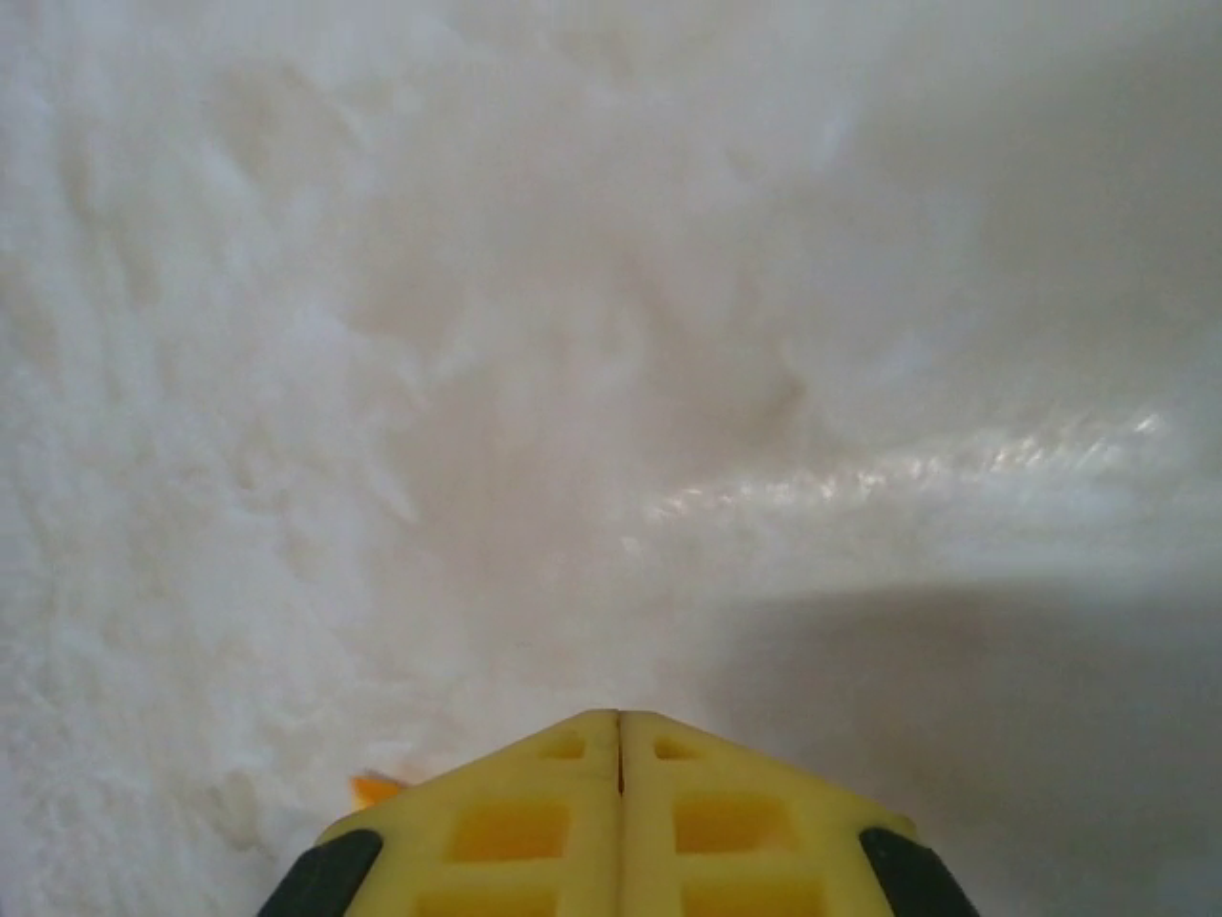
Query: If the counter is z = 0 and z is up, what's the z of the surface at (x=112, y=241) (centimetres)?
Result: 0.0 cm
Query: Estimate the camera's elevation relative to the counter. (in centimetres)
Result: 8.6 cm
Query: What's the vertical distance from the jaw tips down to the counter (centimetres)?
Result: 1.9 cm
